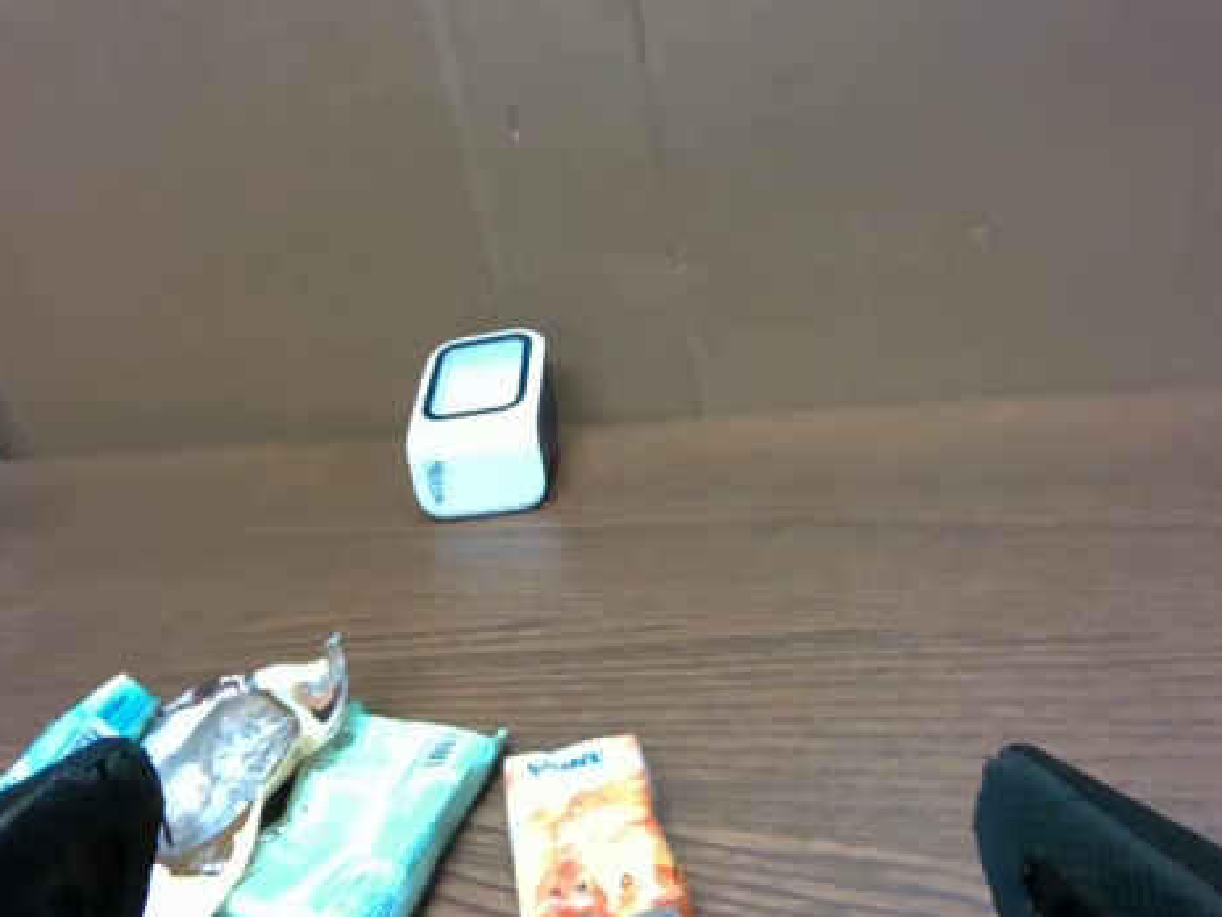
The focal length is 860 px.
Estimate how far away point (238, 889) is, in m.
0.282
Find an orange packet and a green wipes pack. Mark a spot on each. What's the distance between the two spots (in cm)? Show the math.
Orange packet: pixel (601, 891), depth ≈ 26.2 cm
Green wipes pack: pixel (333, 884), depth ≈ 28.4 cm
Difference across the image ≈ 8.9 cm
Depth difference = 28.4 - 26.2 = 2.2 cm
Straight-line distance = √(difference across the image² + depth difference²) = √(8.9² + 2.2²) = 9.2 cm
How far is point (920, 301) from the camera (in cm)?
55.6
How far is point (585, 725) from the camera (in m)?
0.368
